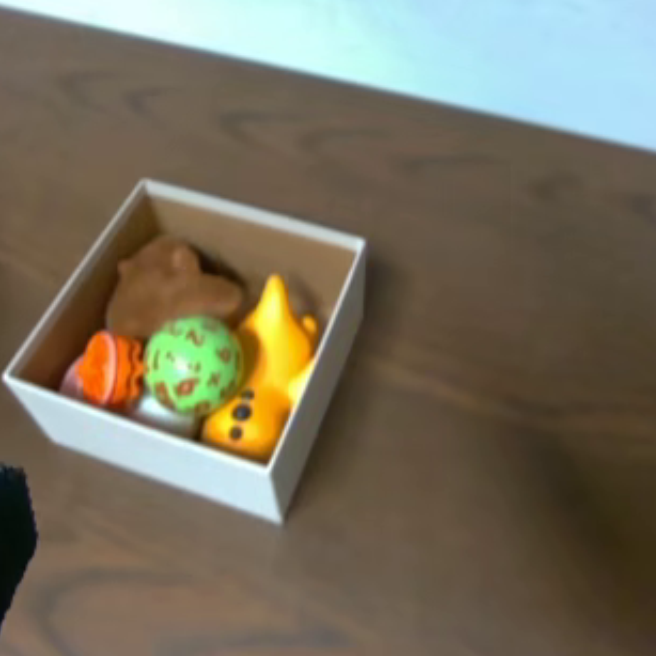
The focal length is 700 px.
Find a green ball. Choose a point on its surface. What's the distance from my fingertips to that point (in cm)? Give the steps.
Where the fingertips would meet: at (349, 527), depth ~ 9.5 cm
Green ball: at (193, 353), depth ~ 43.4 cm
Forward = object depth - fingertip depth = 43.4 - 9.5 = 33.9 cm
Right of the fingertips ~ -9.8 cm
Down from the fingertips ~ 1.6 cm
Total distance = sqrt(forward**2 + right**2 + down**2) = sqrt(33.9**2 + (-9.8)**2 + 1.6**2) = 35.3 cm
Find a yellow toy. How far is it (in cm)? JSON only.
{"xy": [278, 338], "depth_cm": 49.8}
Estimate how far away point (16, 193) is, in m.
0.667
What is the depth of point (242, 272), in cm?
57.7
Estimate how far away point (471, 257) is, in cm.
62.8
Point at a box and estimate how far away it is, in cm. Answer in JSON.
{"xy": [263, 242], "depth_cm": 53.8}
